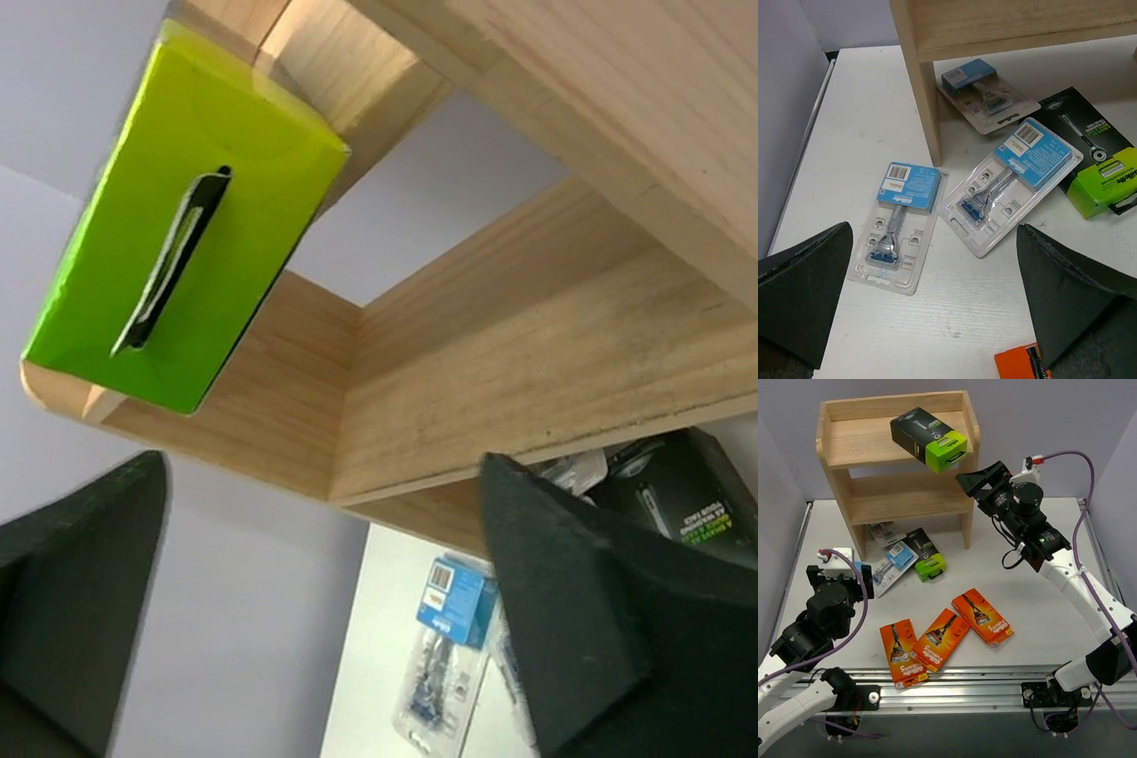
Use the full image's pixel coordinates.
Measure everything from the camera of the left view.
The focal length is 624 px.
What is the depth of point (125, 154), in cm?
15.4
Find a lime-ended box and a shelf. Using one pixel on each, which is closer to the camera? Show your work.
Lime-ended box: pixel (177, 221), depth ≈ 16.4 cm
Shelf: pixel (580, 348), depth ≈ 35.2 cm
Comparison: 16.4 < 35.2
Answer: lime-ended box
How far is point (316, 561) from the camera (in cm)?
84.1
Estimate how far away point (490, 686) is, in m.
0.579
